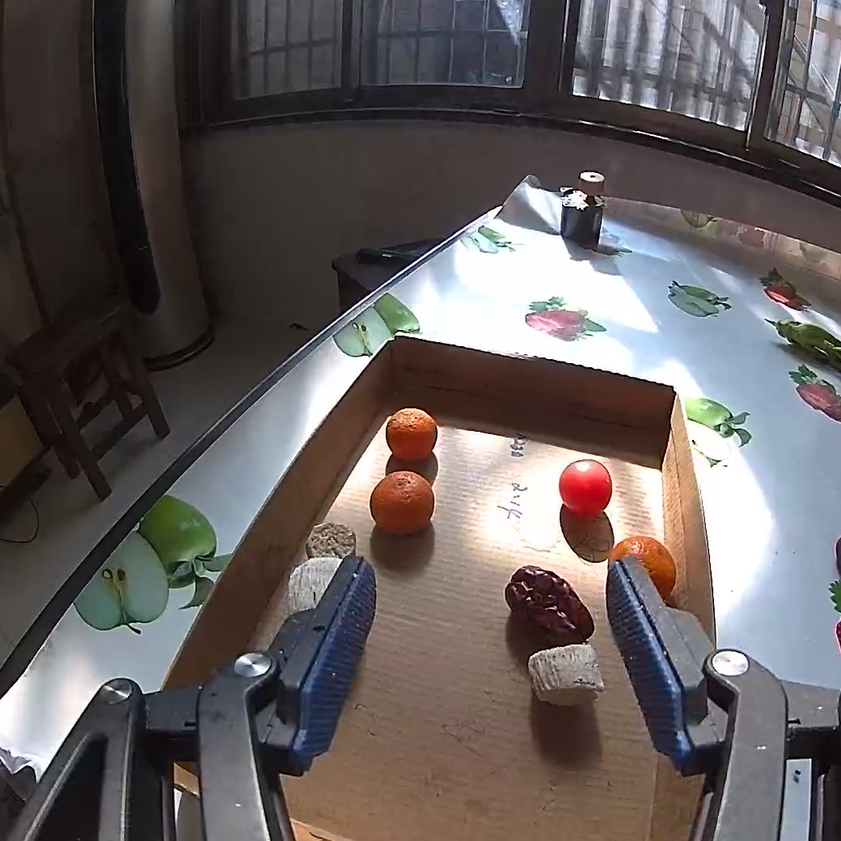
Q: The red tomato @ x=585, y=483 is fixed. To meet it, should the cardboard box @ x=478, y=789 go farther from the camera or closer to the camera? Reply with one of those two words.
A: farther
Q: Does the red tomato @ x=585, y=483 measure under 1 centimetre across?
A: No.
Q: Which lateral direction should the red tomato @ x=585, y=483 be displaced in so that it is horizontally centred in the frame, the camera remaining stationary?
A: left
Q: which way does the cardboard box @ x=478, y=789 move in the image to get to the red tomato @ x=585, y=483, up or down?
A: up
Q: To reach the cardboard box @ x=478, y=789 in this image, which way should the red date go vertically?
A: down
